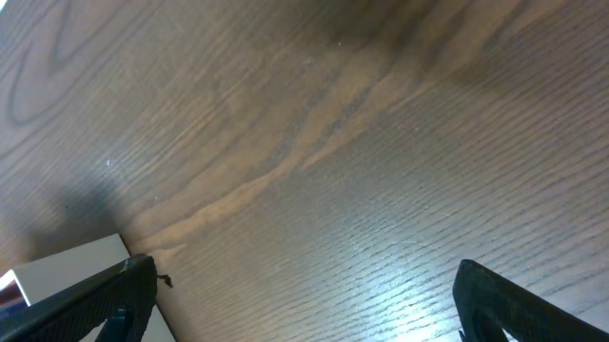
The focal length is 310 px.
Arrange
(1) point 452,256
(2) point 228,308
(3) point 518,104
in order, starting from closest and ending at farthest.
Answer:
(3) point 518,104 < (1) point 452,256 < (2) point 228,308

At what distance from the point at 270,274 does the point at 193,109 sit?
0.515 ft

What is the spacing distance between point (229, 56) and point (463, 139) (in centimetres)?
18.6

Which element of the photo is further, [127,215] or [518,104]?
[127,215]

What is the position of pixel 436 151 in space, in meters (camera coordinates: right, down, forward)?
(0.088, -0.012, 0.202)

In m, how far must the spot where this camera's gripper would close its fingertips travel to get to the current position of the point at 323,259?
0.150

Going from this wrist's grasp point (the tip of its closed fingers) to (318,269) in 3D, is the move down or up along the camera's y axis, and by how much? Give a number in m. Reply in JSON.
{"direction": "down", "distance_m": 0.044}

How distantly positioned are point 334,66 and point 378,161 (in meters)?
0.075

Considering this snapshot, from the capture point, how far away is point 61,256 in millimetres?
269

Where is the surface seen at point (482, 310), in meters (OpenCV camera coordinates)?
(0.048, 0.037, 0.081)

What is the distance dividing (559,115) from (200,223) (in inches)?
10.83

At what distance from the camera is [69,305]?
0.216 ft

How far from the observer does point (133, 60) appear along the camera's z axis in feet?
0.953

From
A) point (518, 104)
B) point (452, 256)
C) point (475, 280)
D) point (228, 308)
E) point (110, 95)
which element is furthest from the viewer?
point (110, 95)

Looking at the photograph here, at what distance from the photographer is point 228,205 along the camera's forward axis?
26.7 centimetres

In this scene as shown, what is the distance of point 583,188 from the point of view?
6.88 inches

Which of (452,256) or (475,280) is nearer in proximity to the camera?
(475,280)

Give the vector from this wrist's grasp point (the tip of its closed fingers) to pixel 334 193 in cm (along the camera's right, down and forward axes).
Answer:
(2.5, -1.7, 13.6)

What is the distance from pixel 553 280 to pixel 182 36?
32.5cm

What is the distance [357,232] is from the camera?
22.7 cm

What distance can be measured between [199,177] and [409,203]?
0.586 ft

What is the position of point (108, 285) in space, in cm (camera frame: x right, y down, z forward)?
(-4.7, 2.9, 7.5)

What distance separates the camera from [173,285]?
30.3 cm

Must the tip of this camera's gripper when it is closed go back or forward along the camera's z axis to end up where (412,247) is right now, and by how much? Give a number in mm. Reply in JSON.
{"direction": "forward", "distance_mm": 119}

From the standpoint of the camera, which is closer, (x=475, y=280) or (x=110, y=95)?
(x=475, y=280)

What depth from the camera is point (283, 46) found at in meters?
0.233

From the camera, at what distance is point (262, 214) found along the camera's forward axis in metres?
0.256
